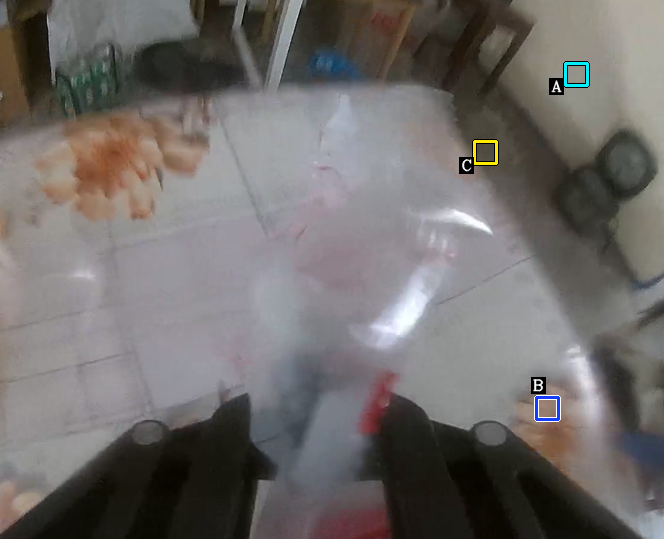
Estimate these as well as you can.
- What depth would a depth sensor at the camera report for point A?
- 1.237 m
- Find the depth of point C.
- 1.263 m
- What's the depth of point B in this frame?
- 0.235 m
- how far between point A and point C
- 0.681 m
